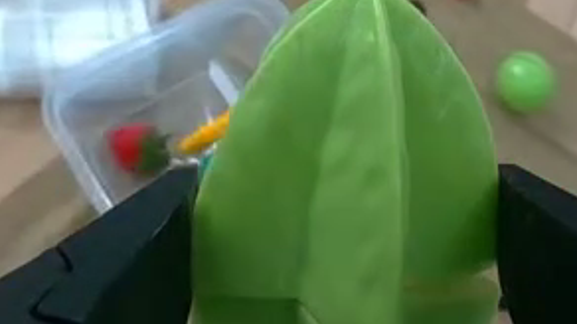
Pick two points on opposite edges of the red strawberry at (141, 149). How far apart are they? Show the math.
Actual size ≈ 3.5 cm
Endpoints: (111, 149), (166, 149)
Apparent size = 166 − 111 = 55 px
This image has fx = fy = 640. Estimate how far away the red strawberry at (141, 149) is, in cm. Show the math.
Distance from the camera = focal length × actual size ÷ apparent size = 640 × 3.5 ÷ 55 = 40.7 cm
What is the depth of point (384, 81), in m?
0.089
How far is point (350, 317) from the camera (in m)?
0.094
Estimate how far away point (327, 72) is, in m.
0.092
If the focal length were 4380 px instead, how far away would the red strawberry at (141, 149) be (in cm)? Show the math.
Distance from the camera = focal length × actual size ÷ apparent size = 4380 × 3.5 ÷ 55 = 278.7 cm
